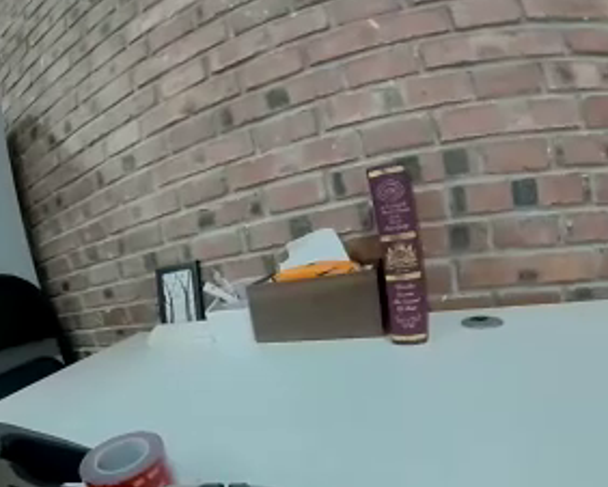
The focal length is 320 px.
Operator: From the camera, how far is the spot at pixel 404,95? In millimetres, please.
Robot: About 546 millimetres
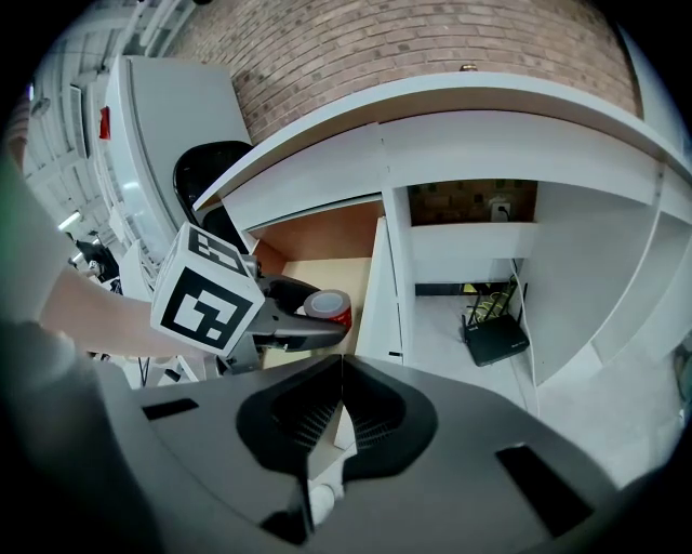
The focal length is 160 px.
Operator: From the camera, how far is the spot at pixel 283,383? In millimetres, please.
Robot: About 63 millimetres
